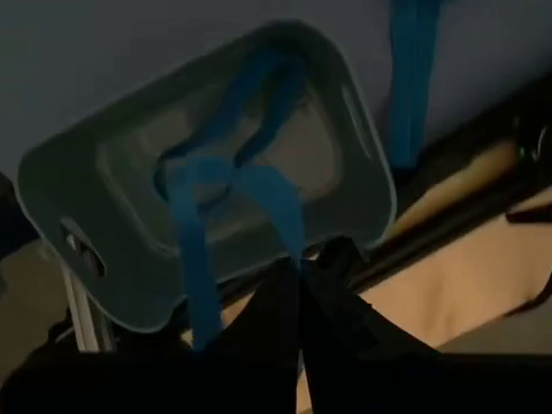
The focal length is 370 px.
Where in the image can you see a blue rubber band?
(277, 200)

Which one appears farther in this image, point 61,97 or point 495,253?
point 495,253

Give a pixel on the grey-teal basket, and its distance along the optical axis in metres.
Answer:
(123, 162), 0.280 metres

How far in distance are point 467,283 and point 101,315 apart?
30.7 cm

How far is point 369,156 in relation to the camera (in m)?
0.23

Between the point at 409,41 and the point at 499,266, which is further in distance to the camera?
the point at 499,266

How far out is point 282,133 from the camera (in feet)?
0.90

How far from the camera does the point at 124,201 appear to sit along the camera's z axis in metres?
0.29

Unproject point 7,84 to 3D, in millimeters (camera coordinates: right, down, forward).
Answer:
(-192, -87, 259)

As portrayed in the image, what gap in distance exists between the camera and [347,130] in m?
0.25

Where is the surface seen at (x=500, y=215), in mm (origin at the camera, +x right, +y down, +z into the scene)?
(169, 7, 288)

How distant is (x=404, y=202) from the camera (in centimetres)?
26.6

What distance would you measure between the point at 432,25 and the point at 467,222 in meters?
0.14

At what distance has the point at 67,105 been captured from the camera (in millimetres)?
266

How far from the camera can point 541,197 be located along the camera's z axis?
0.969 ft

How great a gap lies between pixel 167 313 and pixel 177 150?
0.12 meters

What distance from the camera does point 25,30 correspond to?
24.6 centimetres

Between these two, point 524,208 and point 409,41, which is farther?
point 524,208
